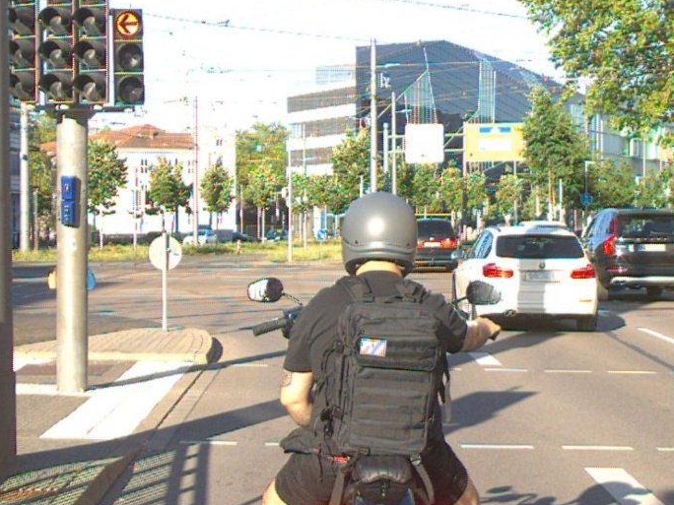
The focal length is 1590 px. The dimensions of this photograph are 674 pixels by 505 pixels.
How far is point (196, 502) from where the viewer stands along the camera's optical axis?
28.7ft

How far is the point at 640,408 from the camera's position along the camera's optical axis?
13336mm

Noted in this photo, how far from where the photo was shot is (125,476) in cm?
949

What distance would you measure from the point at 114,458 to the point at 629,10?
5460cm

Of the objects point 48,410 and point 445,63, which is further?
point 445,63

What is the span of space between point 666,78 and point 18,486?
61693mm

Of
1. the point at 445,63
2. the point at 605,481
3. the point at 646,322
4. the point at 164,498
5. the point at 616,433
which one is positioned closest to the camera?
the point at 164,498

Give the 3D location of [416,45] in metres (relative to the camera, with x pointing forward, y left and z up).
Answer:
(36.35, -1.81, 4.53)

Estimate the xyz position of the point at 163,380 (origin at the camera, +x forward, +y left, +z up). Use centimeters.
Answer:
(1518, 165, -116)

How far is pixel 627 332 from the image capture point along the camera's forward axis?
2253 cm

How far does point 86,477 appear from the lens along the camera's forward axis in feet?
28.8

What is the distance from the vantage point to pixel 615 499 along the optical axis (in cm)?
903

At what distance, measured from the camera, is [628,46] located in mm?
62905

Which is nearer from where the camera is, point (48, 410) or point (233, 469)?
point (233, 469)

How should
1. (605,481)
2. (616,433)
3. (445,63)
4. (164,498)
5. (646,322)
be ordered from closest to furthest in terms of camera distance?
(164,498), (605,481), (616,433), (646,322), (445,63)

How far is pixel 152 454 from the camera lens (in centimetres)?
1051

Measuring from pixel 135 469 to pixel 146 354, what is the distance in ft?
23.7

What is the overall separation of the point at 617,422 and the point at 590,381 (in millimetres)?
3476

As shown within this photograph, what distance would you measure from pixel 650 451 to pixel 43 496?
178 inches

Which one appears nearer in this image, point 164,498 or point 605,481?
point 164,498

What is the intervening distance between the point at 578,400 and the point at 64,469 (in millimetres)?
6180

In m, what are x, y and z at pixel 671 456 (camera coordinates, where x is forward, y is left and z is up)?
(10.66, -2.24, -1.31)

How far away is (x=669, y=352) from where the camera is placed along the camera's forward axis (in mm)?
19500
